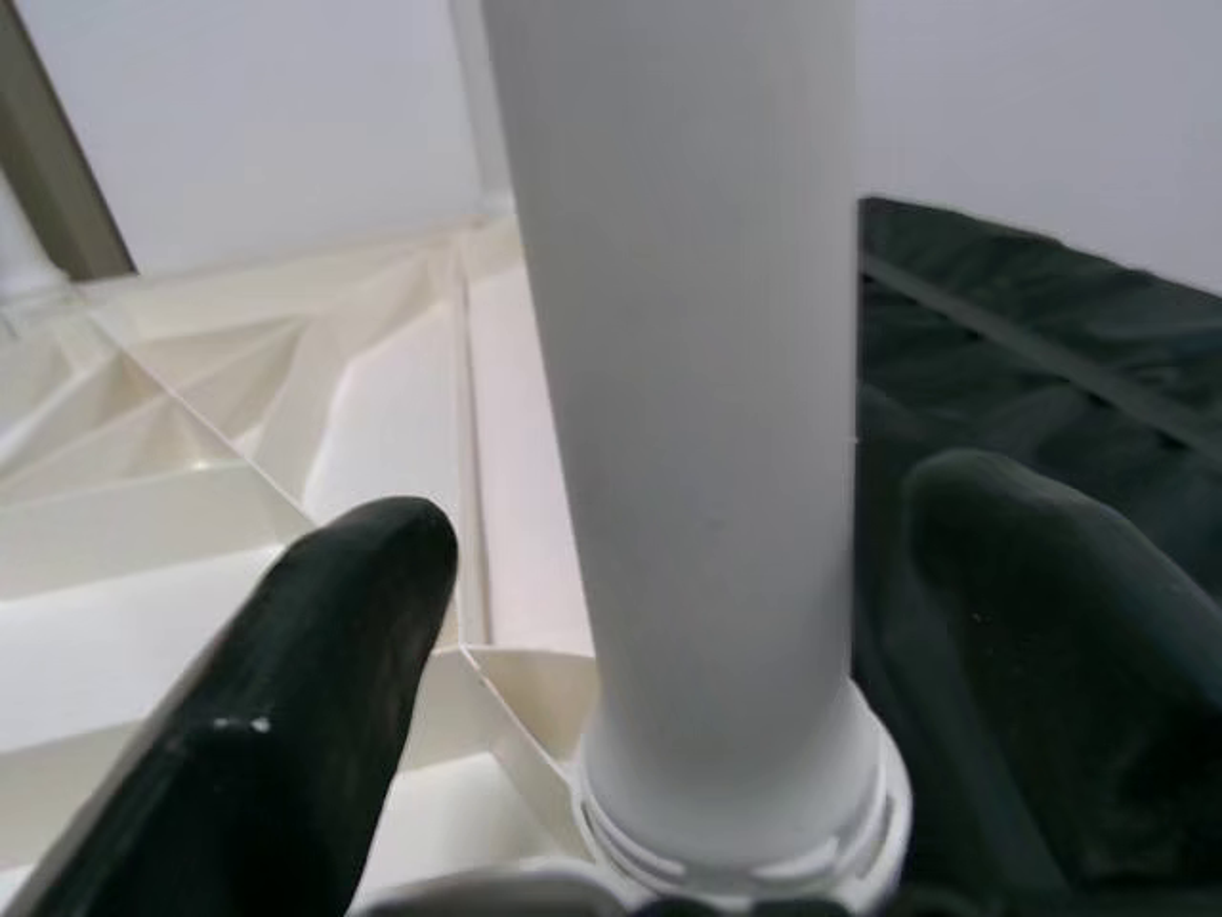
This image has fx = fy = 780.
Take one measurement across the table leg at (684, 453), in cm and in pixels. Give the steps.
Actual size ≈ 3.1 cm
Endpoints: (561, 462), (856, 441)
Size in the image = √((856 − 561)² + (462 − 441)²) = 296 px
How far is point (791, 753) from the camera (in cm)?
8.5
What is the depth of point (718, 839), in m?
0.085
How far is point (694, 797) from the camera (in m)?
0.087
